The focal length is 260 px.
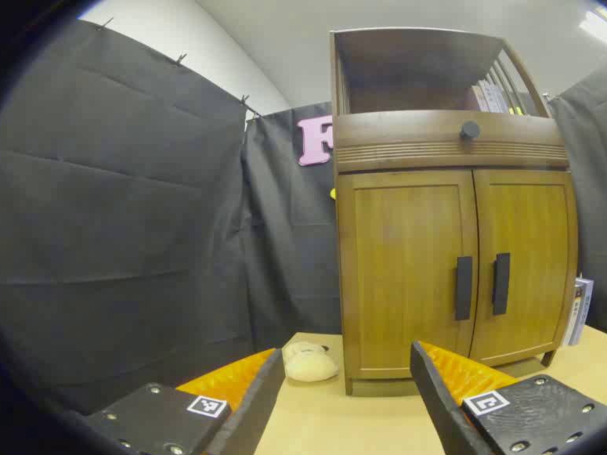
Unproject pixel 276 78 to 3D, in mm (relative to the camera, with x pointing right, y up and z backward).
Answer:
(-415, 2152, -2688)

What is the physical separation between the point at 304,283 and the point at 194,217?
0.642 m

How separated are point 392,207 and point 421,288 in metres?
0.193

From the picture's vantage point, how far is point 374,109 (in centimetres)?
85.1

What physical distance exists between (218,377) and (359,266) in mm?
405

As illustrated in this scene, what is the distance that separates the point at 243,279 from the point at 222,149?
80.7 cm

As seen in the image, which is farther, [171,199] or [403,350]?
[171,199]

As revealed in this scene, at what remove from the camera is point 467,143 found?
1.363ft

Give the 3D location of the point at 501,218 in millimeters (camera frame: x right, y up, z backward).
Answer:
(375, 18, -369)

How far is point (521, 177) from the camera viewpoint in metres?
0.349

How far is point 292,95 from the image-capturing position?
10.005ft

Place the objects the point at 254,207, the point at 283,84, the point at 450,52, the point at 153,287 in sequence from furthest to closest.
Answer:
1. the point at 283,84
2. the point at 254,207
3. the point at 153,287
4. the point at 450,52

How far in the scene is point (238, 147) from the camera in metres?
1.428

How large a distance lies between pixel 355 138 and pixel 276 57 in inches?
108.08

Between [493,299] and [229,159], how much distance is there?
139.4cm

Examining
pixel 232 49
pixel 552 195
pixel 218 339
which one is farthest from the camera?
pixel 232 49

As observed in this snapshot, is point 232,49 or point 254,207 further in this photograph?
point 232,49

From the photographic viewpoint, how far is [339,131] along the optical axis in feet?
1.698

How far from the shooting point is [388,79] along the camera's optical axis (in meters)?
0.787

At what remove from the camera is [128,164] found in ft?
2.405

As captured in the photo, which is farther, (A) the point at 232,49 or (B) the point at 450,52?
(A) the point at 232,49

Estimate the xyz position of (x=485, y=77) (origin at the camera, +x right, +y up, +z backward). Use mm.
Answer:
(677, 668, -606)

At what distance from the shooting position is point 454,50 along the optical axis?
524 mm
